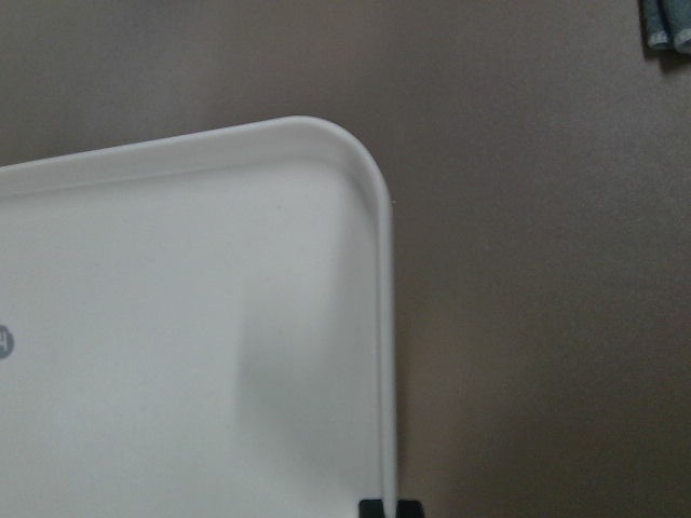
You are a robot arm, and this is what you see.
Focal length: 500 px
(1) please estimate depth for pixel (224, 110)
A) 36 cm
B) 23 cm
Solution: A) 36 cm
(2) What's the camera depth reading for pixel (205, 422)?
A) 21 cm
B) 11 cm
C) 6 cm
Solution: A) 21 cm
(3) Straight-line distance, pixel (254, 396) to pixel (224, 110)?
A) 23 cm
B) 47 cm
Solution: A) 23 cm
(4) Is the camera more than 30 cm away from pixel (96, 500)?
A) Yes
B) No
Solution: B) No
